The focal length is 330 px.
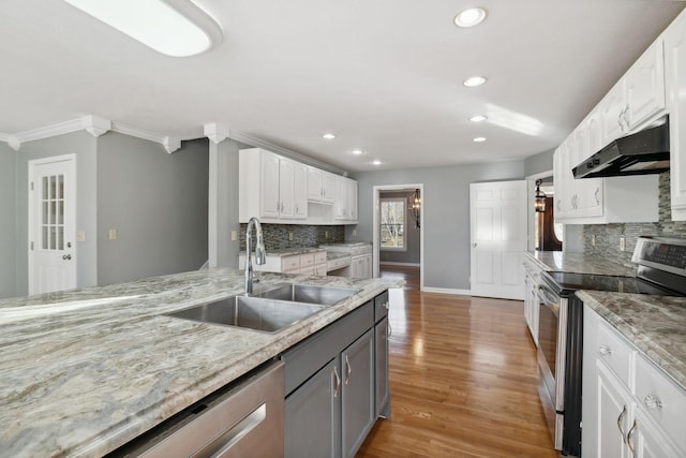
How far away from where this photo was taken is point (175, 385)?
2.37ft

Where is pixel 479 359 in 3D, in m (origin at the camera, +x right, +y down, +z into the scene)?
(1.25, 1.19, 2.98)

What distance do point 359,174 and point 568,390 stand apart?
17.8 feet

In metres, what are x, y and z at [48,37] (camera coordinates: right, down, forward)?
(-1.74, -1.13, 1.92)

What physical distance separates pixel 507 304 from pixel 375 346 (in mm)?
3974

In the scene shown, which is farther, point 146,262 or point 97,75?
point 146,262

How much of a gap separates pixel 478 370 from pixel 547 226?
7.74 m

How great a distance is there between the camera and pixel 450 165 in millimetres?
5891

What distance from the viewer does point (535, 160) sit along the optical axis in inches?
198

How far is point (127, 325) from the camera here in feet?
3.76

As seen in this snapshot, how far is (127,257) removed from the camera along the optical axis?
382 centimetres

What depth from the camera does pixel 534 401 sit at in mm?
2297

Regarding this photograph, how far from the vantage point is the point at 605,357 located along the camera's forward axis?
1356 mm

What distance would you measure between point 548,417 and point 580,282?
848 millimetres

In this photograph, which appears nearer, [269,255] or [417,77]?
[417,77]

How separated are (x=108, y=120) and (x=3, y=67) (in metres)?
1.18

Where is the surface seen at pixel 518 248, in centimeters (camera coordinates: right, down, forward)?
(282, 31, 524)

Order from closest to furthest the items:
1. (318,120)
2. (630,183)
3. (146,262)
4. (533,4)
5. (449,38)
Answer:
(533,4)
(449,38)
(630,183)
(318,120)
(146,262)

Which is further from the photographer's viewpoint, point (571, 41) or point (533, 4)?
point (571, 41)

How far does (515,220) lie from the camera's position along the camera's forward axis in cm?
524

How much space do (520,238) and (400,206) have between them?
5.22 meters

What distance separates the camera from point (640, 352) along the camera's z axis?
1.06 metres

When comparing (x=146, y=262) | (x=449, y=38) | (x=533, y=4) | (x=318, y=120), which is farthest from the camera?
(x=146, y=262)
